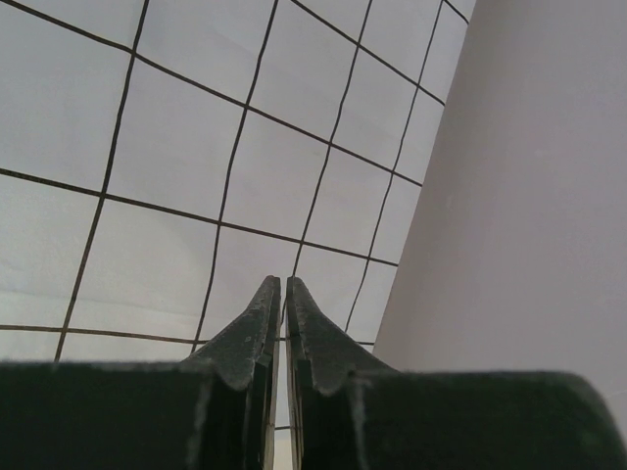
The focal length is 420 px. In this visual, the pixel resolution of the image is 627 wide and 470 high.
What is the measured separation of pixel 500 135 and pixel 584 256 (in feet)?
0.457

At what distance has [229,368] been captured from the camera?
0.231 ft

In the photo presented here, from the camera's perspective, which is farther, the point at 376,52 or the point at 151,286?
the point at 376,52

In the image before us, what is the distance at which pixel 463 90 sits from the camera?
1.476 ft

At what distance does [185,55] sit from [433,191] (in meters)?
0.294

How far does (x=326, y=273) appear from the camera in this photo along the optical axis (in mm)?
363

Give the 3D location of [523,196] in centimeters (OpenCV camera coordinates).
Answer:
(19.5, -3.6, 40.4)

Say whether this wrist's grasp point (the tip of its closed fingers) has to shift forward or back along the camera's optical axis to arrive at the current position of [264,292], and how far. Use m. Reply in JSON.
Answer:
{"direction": "back", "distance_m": 0.026}

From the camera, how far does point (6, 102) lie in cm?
19.8

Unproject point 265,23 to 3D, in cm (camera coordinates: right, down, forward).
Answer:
(-3.3, -14.0, 27.8)

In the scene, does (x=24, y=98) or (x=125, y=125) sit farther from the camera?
(x=125, y=125)

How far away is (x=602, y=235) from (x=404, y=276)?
0.178 metres

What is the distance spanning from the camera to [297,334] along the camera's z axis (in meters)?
0.091

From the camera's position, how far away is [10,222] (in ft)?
0.683

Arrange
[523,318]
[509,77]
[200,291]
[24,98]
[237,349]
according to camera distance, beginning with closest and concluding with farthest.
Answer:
[237,349] < [24,98] < [200,291] < [523,318] < [509,77]

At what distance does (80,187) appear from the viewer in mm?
227

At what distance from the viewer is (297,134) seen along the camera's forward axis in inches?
12.37

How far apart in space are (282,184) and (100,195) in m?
0.128

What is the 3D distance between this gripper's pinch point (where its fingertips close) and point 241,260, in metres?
0.161

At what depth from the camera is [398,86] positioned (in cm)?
37.2

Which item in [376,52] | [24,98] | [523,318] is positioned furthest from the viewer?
[523,318]

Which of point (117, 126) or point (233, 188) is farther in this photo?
point (233, 188)

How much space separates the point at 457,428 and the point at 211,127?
26.5 cm

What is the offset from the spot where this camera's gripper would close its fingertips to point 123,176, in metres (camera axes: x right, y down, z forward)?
(-0.100, -0.051, 0.092)

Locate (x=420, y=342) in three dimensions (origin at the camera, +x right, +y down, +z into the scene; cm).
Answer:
(11.3, 11.3, 45.4)

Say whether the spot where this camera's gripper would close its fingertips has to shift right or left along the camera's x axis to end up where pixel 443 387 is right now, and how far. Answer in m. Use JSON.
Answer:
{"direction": "right", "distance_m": 0.021}

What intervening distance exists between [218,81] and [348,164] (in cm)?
13.1
